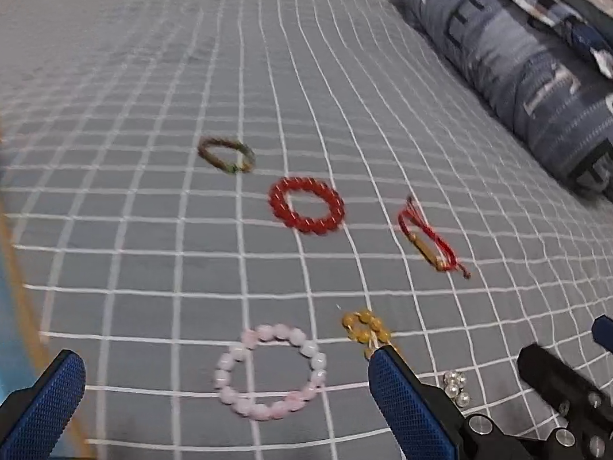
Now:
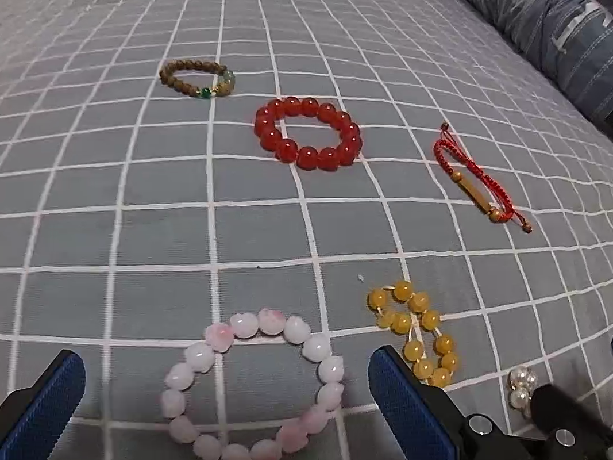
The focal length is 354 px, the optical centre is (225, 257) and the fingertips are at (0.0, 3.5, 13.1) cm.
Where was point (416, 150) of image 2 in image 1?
[384, 219]
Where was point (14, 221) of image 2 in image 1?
[96, 256]
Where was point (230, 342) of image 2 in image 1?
[256, 343]
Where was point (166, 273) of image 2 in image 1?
[213, 299]
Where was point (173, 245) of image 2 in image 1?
[217, 281]
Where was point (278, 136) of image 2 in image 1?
[286, 208]
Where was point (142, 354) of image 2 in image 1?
[199, 349]
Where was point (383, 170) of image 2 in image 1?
[358, 234]
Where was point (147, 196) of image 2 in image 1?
[197, 247]
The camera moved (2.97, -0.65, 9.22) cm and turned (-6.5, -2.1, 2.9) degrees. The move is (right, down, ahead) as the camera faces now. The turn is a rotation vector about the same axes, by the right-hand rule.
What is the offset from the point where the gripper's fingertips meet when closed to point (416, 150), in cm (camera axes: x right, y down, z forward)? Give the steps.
Match in image 1: (384, 219)
Lens distortion: too large to triangulate
Estimated depth ≈ 21.6 cm
Right of the camera ≈ 13.5 cm
Down from the camera ≈ -7.5 cm
Offset = (right, down, depth) - fingertips = (13.5, -7.5, 21.6) - (0.0, 3.5, 13.1) = (13.5, -11.0, 8.5) cm
Between the fingers? no
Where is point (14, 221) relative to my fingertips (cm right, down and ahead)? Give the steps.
Match in image 1: (96, 256)
Lens distortion: too large to triangulate
Estimated depth ≈ 18.0 cm
Right of the camera ≈ -12.4 cm
Down from the camera ≈ -2.1 cm
Offset = (right, down, depth) - fingertips = (-12.4, -2.1, 18.0) - (0.0, 3.5, 13.1) = (-12.4, -5.6, 4.9) cm
Between the fingers? no
